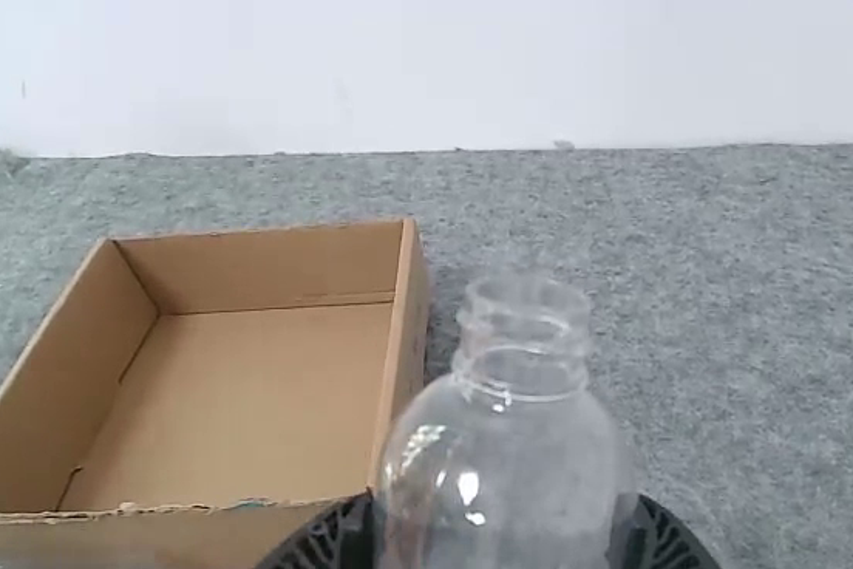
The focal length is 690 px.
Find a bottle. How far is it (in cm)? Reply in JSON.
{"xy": [501, 475], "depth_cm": 11.3}
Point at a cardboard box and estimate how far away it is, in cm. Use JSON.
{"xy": [209, 387], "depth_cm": 33.1}
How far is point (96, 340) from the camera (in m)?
0.320
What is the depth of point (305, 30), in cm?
41.6
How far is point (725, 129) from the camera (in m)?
0.427
